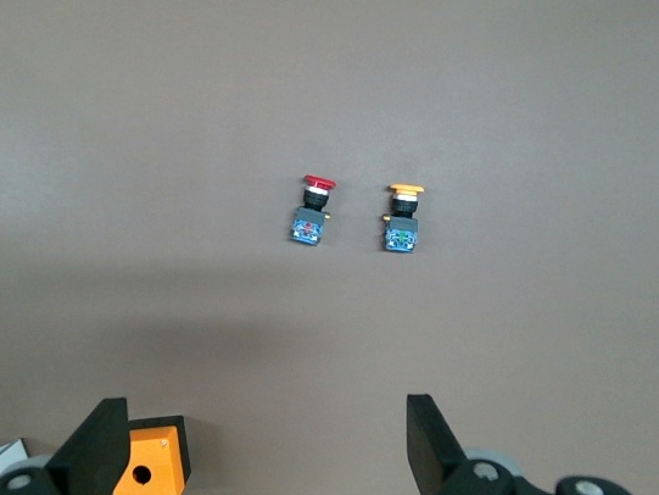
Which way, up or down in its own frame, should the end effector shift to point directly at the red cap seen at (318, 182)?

up

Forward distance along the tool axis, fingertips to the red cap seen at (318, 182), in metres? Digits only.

0.382

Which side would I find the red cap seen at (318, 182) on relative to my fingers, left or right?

right

